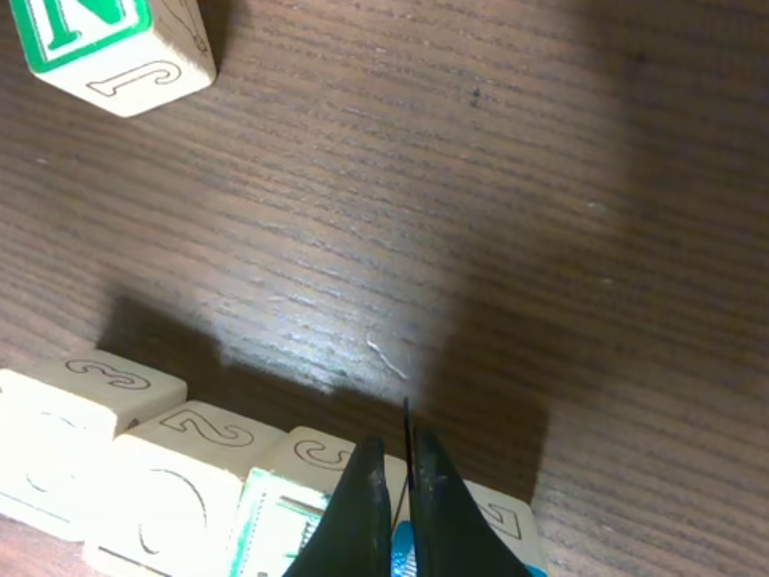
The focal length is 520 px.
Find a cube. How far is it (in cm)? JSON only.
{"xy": [61, 406], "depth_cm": 10.7}
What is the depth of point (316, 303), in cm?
13.0
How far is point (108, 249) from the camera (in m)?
0.14
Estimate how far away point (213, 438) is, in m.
0.12
